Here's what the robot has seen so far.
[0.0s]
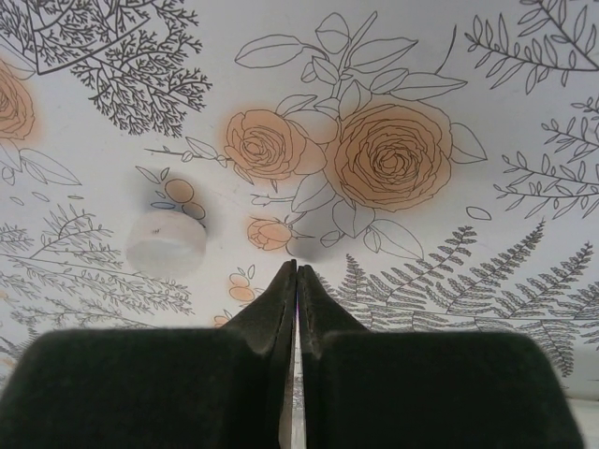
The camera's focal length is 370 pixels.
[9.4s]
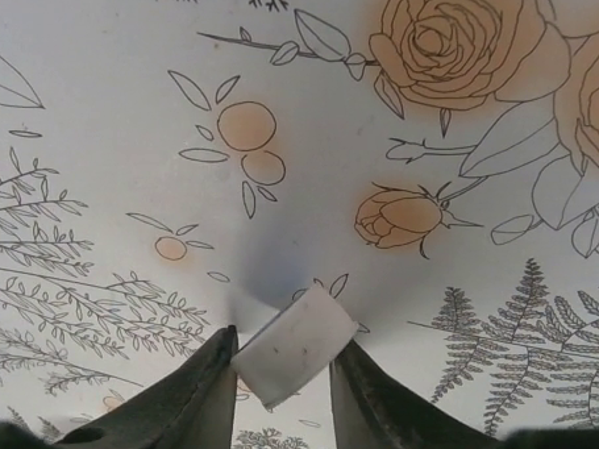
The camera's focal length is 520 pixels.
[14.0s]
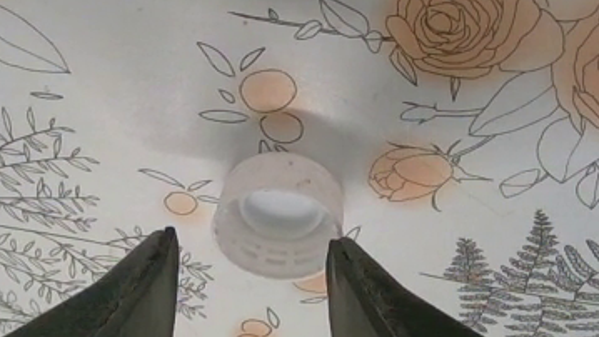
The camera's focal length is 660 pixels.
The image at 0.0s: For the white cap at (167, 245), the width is 3.2 centimetres.
